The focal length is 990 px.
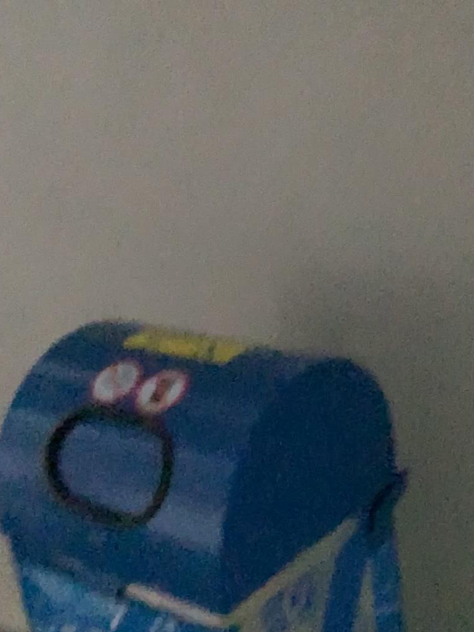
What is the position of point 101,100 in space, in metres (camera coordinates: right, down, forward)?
(-0.23, -0.36, 1.69)

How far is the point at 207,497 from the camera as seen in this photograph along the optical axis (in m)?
1.08

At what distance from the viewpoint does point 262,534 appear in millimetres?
1114

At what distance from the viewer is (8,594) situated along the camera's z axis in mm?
2417

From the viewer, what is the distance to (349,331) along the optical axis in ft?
5.11

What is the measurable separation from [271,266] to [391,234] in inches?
9.2

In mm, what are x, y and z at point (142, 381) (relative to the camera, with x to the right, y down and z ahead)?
(-112, 79, 1201)

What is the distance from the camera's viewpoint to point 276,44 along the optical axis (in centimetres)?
145

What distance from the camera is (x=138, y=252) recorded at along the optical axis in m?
1.77

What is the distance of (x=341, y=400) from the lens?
47.8 inches

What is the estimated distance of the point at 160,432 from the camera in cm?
114

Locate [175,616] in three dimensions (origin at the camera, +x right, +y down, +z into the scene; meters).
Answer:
(-0.07, 0.35, 1.14)

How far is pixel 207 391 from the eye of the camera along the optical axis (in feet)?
3.73

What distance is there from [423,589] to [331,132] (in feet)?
2.50
